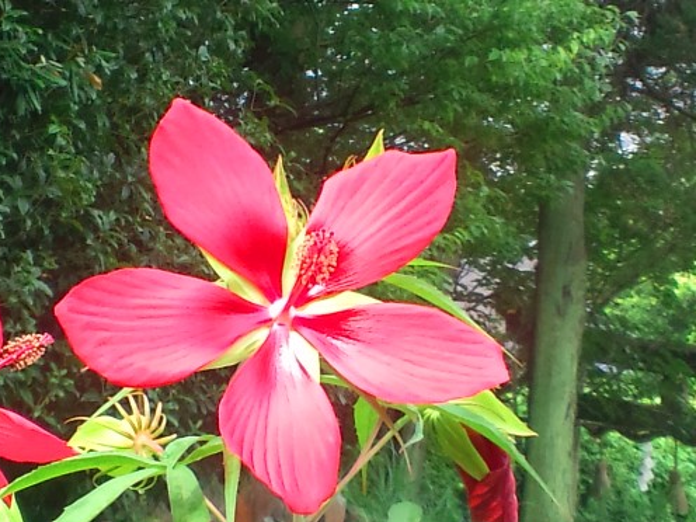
The large red flower seen at (284, 298) — depth in inches? Digits only. -> 20
How far does the spot at (416, 235) lie from the point of view of this shot in inches? Digits only. -> 19
What distance is there between the spot at (416, 235) and the large red flower seen at (284, 298) in inches? Digits only. -> 2
I'd like the distance from the camera to the spot at (185, 296). In inches, please. Digits only. -> 19
How far away from the viewer does the spot at (387, 243) sit in inches? Digits only. -> 19
In the actual world, the spot at (96, 302) is how far from the spot at (387, 243) in inches? Digits only. -> 4
